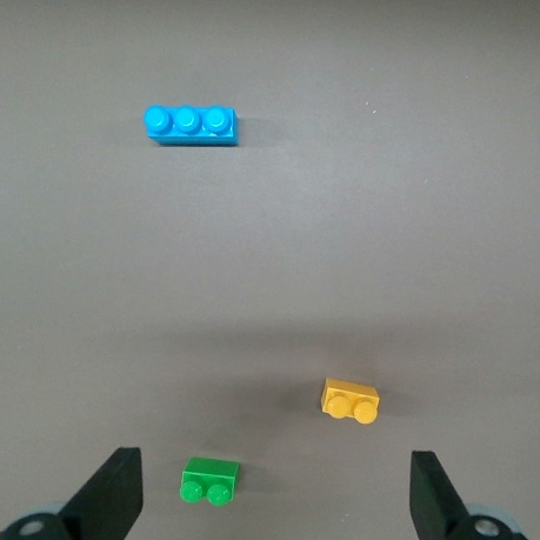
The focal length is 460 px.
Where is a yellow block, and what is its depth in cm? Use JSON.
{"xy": [346, 399], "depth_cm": 52.4}
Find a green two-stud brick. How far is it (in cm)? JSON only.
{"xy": [207, 479], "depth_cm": 53.3}
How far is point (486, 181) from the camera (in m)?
0.54
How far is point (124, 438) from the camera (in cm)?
56.9
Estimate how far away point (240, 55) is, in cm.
52.0
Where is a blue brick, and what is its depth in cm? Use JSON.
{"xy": [187, 124], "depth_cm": 47.9}
